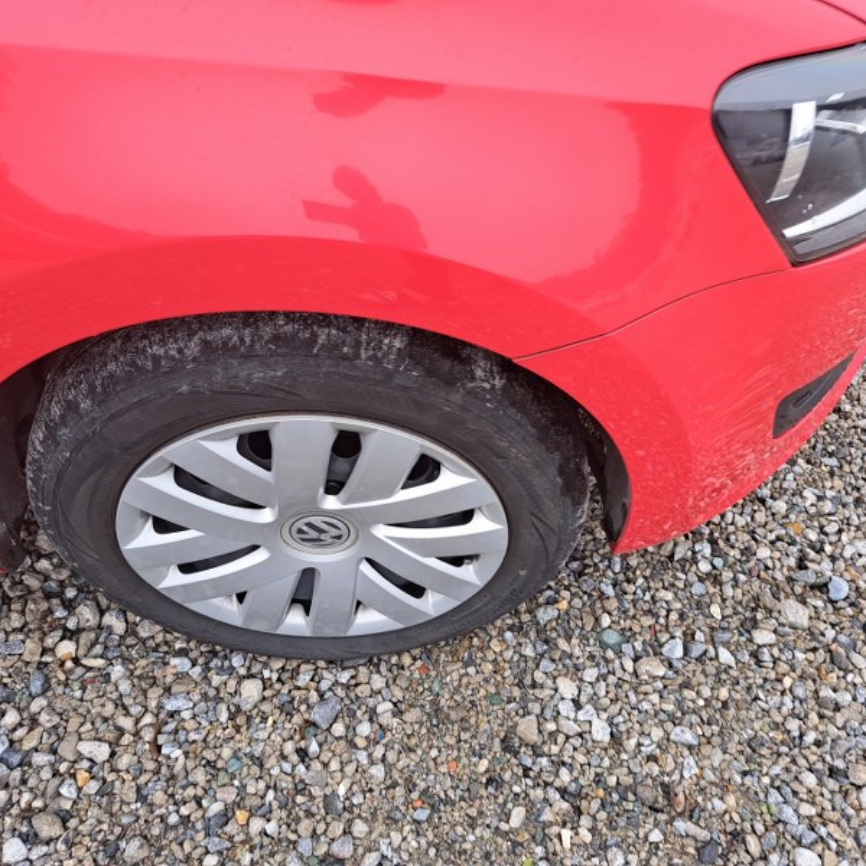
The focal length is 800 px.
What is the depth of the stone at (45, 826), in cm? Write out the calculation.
Edges: (31, 826), (64, 826)
Actual span ≈ 3.8 cm
Span in the image = 64 - 31 = 33 px
Depth = focal length · actual span / span in the image = 800 · 3.8 / 33 = 92.1 cm
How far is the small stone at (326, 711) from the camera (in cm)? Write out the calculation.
Edges: (337, 698), (315, 725)
Actual span ≈ 4.4 cm
Span in the image = √((337 - 315)² + (725 - 698)²) = 35 px
Depth = focal length · actual span / span in the image = 800 · 4.4 / 35 = 100.6 cm
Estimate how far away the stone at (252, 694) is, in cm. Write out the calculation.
Edges: (249, 678), (249, 710)
Actual span ≈ 4.1 cm
Span in the image = 710 - 678 = 32 px
Depth = focal length · actual span / span in the image = 800 · 4.1 / 32 = 102.5 cm
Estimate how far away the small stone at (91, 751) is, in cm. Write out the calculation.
Edges: (76, 746), (111, 753)
Actual span ≈ 4.4 cm
Span in the image = √((111 - 76)² + (753 - 746)²) = 36 px
Depth = focal length · actual span / span in the image = 800 · 4.4 / 36 = 97.8 cm
